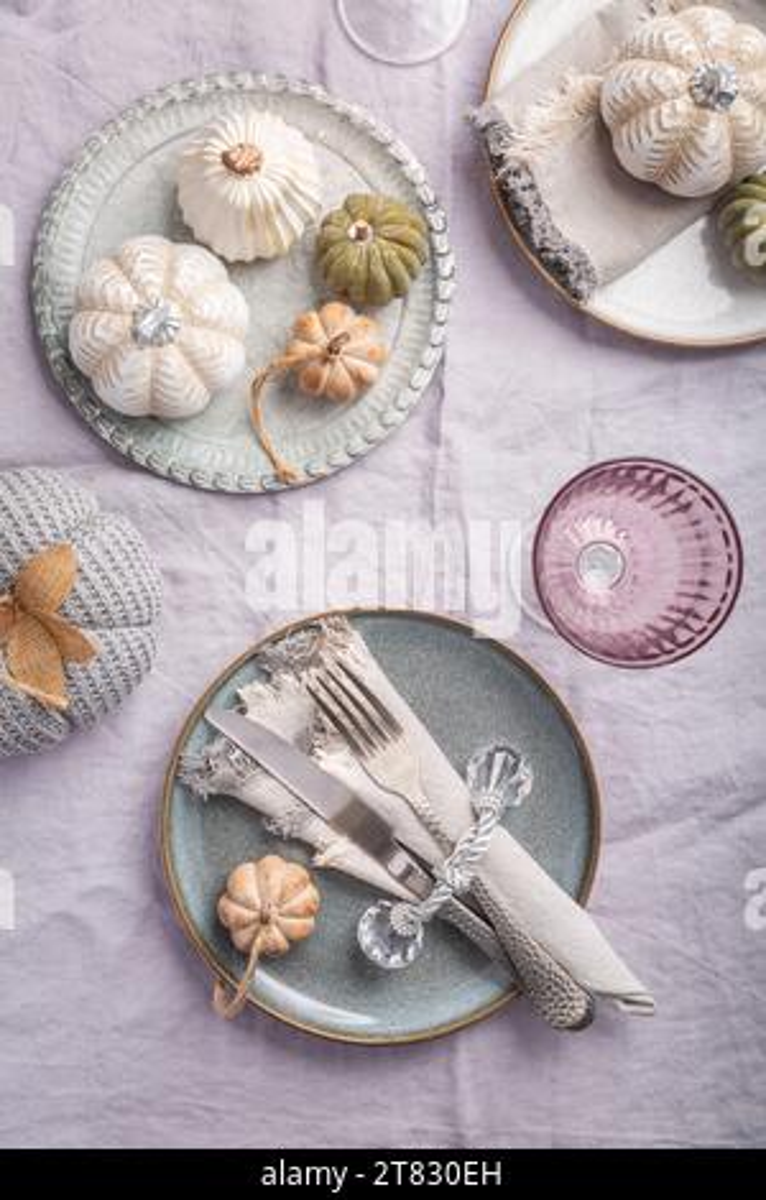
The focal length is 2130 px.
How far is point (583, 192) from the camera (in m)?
1.04
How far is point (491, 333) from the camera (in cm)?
104.8
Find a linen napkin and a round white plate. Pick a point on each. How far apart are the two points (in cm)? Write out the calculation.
Linen napkin: pixel (437, 787), depth ≈ 100.7 cm
Round white plate: pixel (274, 287), depth ≈ 103.1 cm
Gap across the image ≈ 25.2 cm
Depth gap = 103.1 - 100.7 = 2.4 cm
Straight-line distance = √(gap across the image² + depth gap²) = √(25.2² + 2.4²) = 25.3 cm
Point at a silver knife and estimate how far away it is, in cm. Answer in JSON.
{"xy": [345, 815], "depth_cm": 99.8}
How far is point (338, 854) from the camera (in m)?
1.00
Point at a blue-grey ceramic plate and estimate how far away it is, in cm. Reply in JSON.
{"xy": [335, 961], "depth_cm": 102.1}
